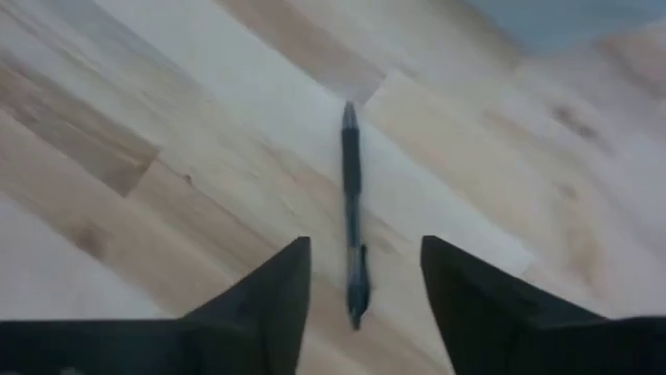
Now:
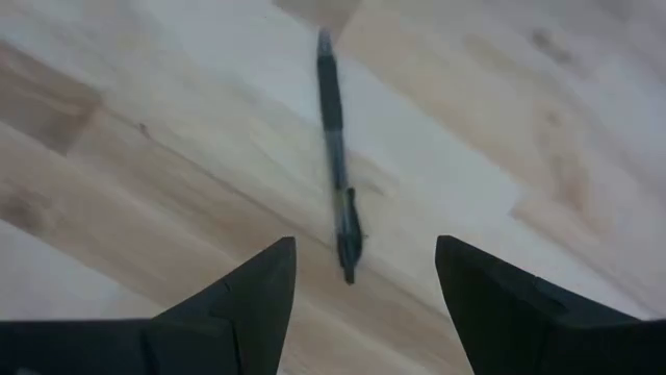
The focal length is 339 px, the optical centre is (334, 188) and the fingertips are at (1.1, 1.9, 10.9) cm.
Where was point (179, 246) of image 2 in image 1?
[210, 279]
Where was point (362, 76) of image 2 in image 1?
[386, 145]
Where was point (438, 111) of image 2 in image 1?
[453, 180]
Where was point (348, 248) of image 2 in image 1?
[356, 297]
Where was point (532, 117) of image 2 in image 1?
[545, 189]
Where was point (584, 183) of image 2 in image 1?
[596, 256]
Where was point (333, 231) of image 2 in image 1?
[345, 281]
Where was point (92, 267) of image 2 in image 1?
[139, 290]
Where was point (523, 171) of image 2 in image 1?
[534, 239]
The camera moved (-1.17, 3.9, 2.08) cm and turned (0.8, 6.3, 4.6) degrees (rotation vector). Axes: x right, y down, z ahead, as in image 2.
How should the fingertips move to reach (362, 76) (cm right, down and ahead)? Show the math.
Same point in image 1: (386, 145)
Lens distortion: small
Without the rotation = (386, 145) rotated by (-0.8, -6.3, -4.6) degrees = (345, 148)
Parallax in y = 148 − 76 = 72 px
Pixels from centre = 148 − 188 = -40 px
Depth = (focal length × move down − pixels from centre × move ahead) ÷ parallax = (339 × 3.9 − (-40) × 2.08) ÷ 72 = (1322.1 − (-83.2)) ÷ 72 = 1405.3 ÷ 72 = 19.5 cm
Right of the camera = (x − centre x) × depth ÷ focal length = (362 − 334) × 19.5 ÷ 339 = 1.6 cm
Down from the camera = (y − centre y) × depth ÷ focal length = (76 − 188) × 19.5 ÷ 339 = -6.4 cm
From the fingertips = (right, down, depth) − fingertips = (1.6, -6.4, 19.5) − (1.1, 1.9, 10.9) = (0.5, -8.3, 8.6) cm
Would the fingertips close on that exact spot? no
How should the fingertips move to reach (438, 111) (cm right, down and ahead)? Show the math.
Same point in image 1: (453, 180)
Lens distortion: small
Without the rotation = (453, 180) rotated by (-0.8, -6.3, -4.6) degrees = (412, 177)
Parallax in y = 177 − 111 = 66 px
Pixels from centre = 177 − 188 = -11 px
Depth = (focal length × move down − pixels from centre × move ahead) ÷ parallax = (339 × 3.9 − (-11) × 2.08) ÷ 66 = (1322.1 − (-22.88)) ÷ 66 = 1344.98 ÷ 66 = 20.4 cm
Right of the camera = (x − centre x) × depth ÷ focal length = (438 − 334) × 20.4 ÷ 339 = 6.3 cm
Down from the camera = (y − centre y) × depth ÷ focal length = (111 − 188) × 20.4 ÷ 339 = -4.6 cm
From the fingertips = (right, down, depth) − fingertips = (6.3, -4.6, 20.4) − (1.1, 1.9, 10.9) = (5.2, -6.5, 9.5) cm
Would the fingertips close on that exact spot? no
